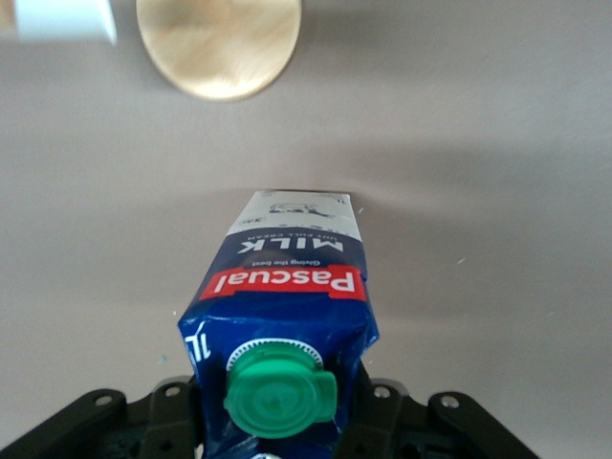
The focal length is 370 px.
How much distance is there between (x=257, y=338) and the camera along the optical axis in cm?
11.9

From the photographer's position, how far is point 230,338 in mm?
120

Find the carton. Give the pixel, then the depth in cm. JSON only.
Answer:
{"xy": [287, 287], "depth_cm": 13.5}

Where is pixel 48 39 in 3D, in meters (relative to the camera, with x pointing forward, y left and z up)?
(0.303, 0.214, 0.160)

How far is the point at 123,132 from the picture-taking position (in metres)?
0.319

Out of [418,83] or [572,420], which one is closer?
[418,83]

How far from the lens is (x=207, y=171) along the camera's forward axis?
324 mm

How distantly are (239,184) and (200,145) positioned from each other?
1.82 inches

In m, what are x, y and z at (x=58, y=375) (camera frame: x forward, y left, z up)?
(0.395, 0.269, -0.152)

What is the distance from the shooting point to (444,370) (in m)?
0.362

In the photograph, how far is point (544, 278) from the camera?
1.082ft

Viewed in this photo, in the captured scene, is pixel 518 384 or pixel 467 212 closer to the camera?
pixel 467 212

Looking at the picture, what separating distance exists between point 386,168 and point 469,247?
103 millimetres

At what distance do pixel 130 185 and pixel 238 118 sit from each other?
117mm

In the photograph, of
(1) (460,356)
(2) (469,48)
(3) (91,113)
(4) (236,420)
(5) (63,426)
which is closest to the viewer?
(5) (63,426)

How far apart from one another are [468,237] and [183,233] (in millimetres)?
256

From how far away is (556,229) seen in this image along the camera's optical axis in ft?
1.041

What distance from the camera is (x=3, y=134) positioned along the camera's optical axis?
1.071 ft
